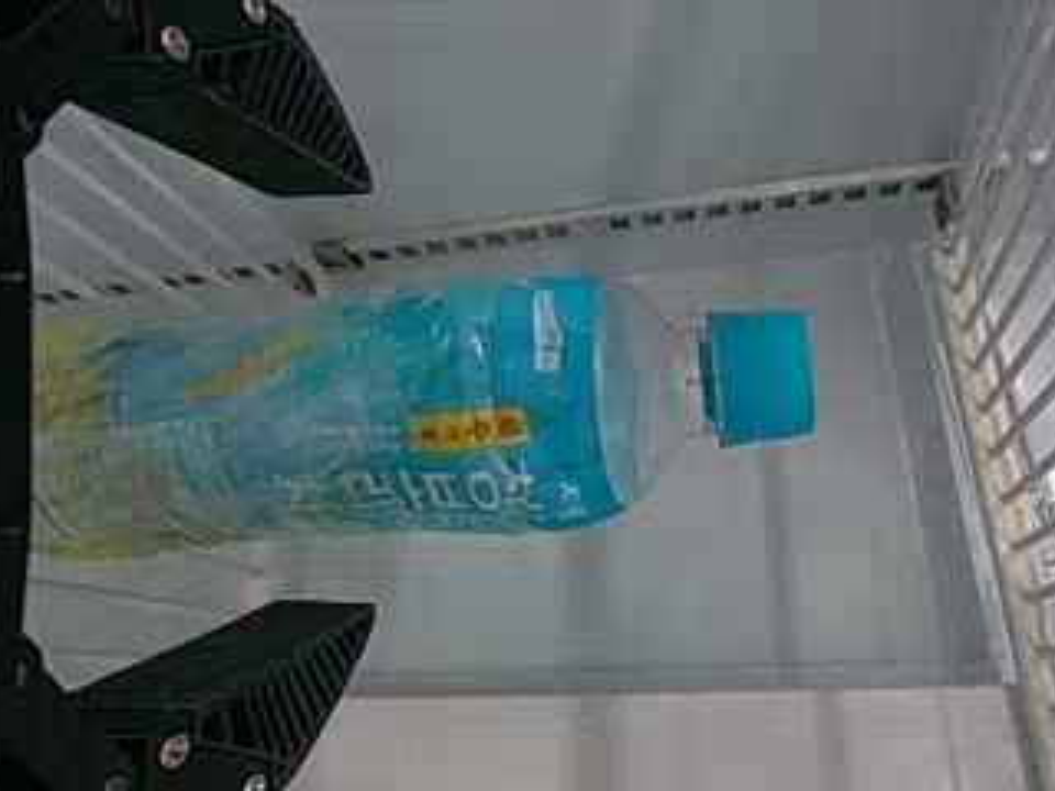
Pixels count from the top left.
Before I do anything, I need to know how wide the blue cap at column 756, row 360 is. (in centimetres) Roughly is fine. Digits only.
2
